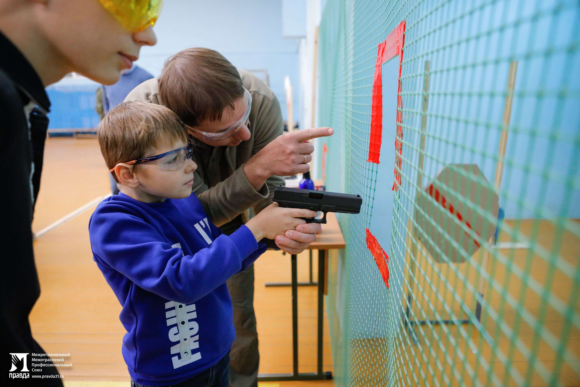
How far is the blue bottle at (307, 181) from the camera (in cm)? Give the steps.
Opposite edges: (309, 170), (309, 189)
Real size ≈ 8.4 cm
Size in pixels = 189 − 170 = 19 px
Focal length ≈ 350 px
Depth = focal length × real size / size in pixels = 350 × 8.4 / 19 = 154.7 cm
